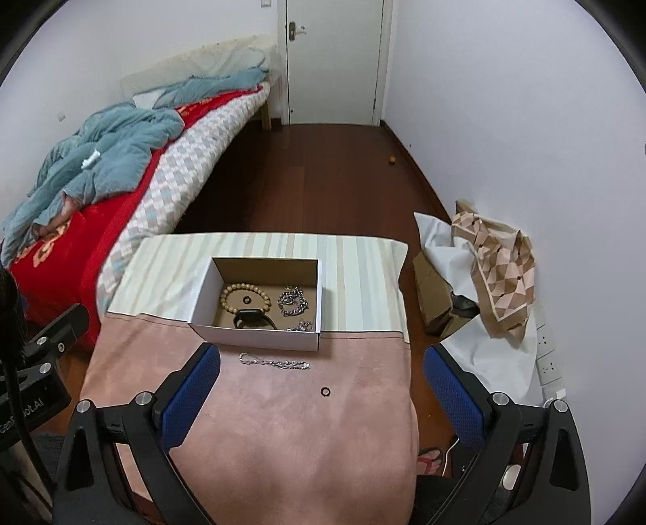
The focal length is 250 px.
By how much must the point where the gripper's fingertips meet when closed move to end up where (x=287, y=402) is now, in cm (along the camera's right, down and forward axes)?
(-4.7, 13.7, 17.7)

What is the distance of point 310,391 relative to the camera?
12.43 inches

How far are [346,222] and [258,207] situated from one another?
0.459m

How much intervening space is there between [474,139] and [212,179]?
1.484m

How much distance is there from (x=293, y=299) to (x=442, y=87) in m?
1.317

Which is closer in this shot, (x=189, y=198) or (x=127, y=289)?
(x=127, y=289)

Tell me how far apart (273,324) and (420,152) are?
1473mm

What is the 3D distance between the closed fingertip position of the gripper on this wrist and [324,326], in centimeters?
25.2

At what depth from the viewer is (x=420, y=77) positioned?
43.42 inches

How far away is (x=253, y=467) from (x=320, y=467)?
8.9 centimetres

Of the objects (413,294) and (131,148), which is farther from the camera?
(413,294)

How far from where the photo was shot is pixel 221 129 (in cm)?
89.5

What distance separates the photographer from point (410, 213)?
1.237 metres

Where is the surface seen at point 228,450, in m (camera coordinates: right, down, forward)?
(-0.124, 0.235, 0.256)

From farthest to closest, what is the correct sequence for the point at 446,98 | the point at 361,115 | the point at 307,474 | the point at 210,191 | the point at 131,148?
the point at 361,115 > the point at 210,191 > the point at 446,98 > the point at 131,148 > the point at 307,474

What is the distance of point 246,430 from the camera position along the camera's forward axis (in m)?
0.277

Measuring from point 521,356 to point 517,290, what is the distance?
20.5 centimetres

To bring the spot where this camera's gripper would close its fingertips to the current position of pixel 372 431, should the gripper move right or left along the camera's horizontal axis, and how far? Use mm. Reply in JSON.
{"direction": "right", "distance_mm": 68}

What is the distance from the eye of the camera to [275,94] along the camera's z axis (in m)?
1.747

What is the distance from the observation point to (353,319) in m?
0.384

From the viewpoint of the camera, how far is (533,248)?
1.827 ft

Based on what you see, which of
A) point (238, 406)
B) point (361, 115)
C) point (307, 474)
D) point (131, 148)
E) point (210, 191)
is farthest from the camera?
point (361, 115)

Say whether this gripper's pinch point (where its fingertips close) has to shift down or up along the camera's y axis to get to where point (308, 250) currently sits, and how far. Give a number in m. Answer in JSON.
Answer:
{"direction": "up", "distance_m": 0.081}

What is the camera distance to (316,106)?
1.882 metres

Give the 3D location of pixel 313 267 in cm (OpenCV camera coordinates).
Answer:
(-1.3, -1.0, 37.9)

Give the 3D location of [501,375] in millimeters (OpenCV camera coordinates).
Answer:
(516, 288, 532)

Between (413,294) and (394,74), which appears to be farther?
(394,74)
